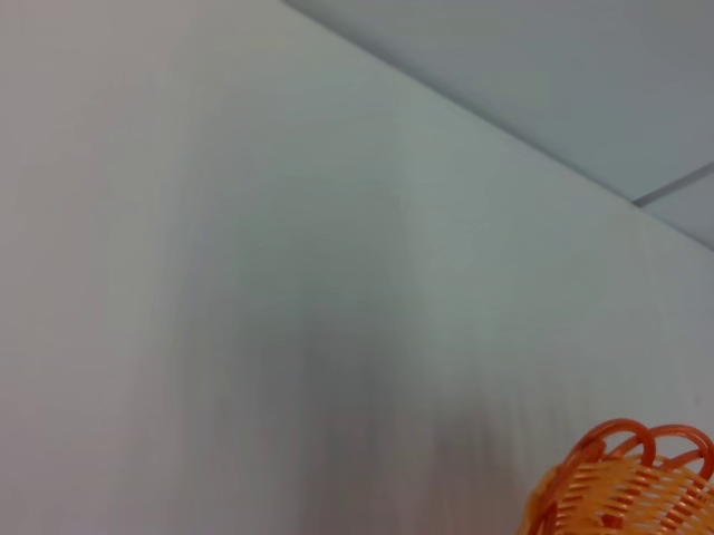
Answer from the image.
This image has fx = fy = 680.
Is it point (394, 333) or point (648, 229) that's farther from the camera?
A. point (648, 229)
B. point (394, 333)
A. point (648, 229)
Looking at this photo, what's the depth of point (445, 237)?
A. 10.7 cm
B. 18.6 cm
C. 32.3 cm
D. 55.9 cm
C. 32.3 cm
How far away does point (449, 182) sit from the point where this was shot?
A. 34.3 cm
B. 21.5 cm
A. 34.3 cm
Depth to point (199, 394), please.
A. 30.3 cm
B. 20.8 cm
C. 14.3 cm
B. 20.8 cm
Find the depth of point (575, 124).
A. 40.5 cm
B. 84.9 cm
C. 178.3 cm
A. 40.5 cm
